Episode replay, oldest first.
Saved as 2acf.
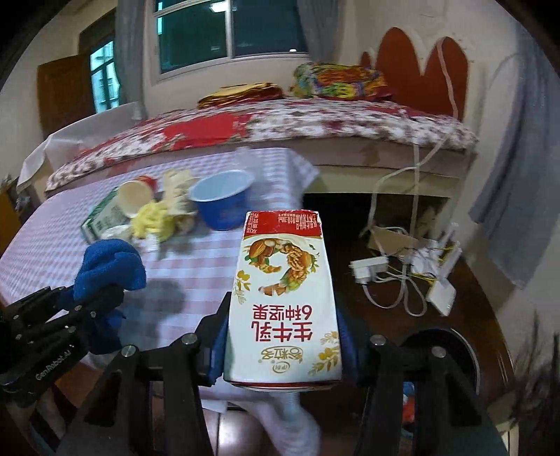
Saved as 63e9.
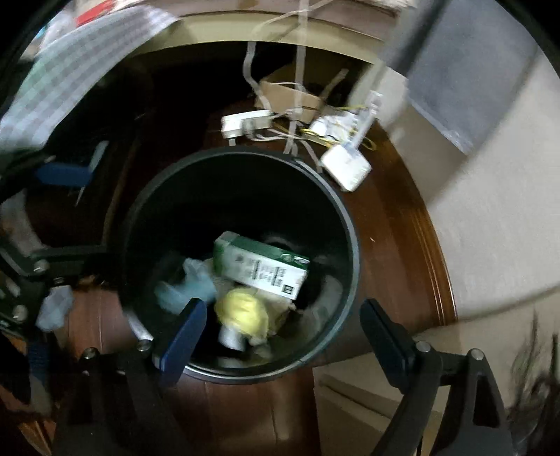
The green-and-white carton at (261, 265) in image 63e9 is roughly 61 mm across.
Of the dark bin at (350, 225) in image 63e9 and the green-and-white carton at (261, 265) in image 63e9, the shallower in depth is the dark bin.
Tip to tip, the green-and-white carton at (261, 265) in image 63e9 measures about 131 mm.
